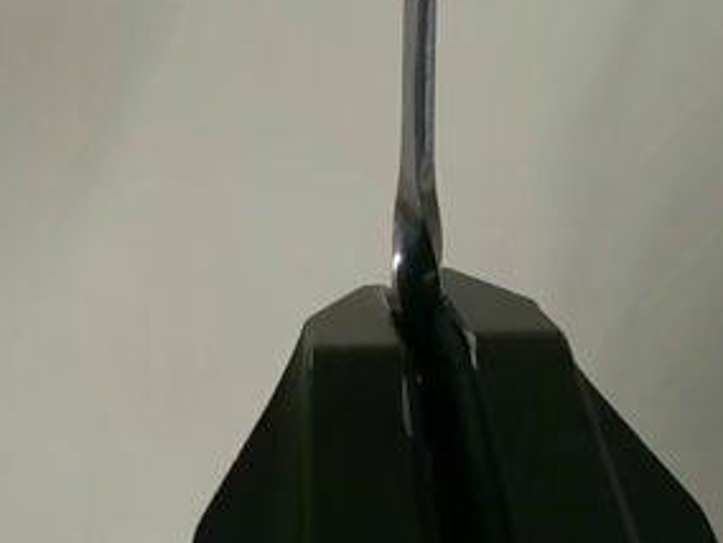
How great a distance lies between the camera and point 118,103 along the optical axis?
0.245 meters

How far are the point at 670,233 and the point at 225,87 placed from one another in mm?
109

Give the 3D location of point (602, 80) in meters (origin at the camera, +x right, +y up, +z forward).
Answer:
(0.055, 0.044, 0.230)

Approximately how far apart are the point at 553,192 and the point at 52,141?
123 millimetres

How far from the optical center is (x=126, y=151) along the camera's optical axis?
0.243m

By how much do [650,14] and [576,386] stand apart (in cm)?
17.9

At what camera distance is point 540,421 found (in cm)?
7.0

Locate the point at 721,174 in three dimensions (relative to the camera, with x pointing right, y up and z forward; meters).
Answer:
(0.080, 0.021, 0.225)

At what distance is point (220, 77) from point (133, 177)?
0.105 ft

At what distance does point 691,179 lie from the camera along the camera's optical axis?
225 millimetres

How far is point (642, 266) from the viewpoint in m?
0.223

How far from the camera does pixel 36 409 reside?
23.6cm

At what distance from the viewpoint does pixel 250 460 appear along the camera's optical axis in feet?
0.241

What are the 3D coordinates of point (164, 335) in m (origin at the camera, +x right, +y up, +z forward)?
(-0.047, -0.015, 0.235)

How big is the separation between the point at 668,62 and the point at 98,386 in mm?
152

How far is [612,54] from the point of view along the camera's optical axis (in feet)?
0.757

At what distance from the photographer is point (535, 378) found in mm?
74
